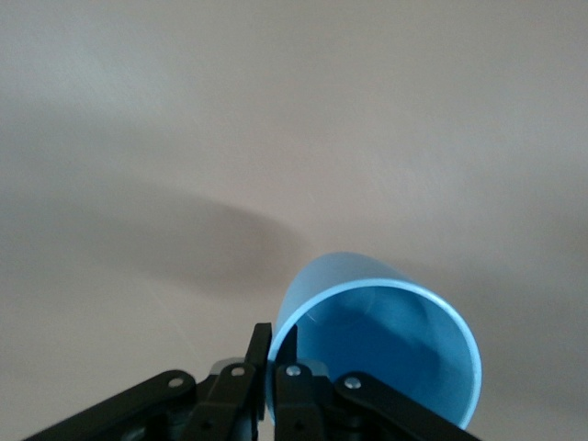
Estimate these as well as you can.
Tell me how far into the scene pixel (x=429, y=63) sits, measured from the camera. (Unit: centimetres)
27.7cm

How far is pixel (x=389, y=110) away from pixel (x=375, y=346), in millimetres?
180mm

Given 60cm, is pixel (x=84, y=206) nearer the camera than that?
yep

